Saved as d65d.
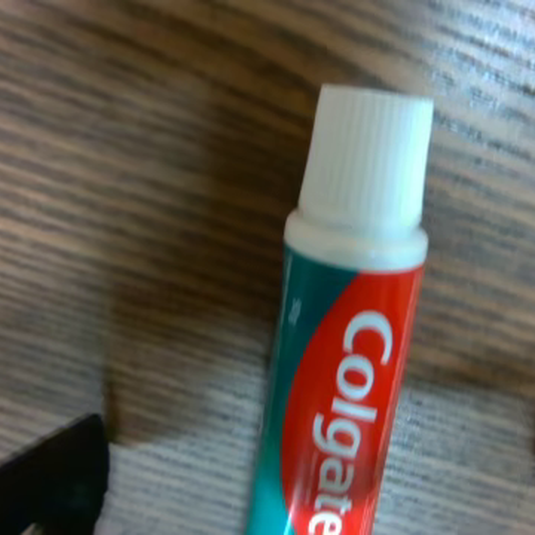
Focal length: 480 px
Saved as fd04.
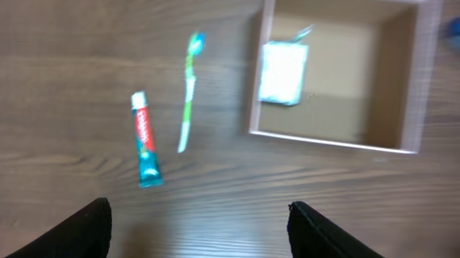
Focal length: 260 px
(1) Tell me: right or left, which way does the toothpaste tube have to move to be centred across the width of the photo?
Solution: right
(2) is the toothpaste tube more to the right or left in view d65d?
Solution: right
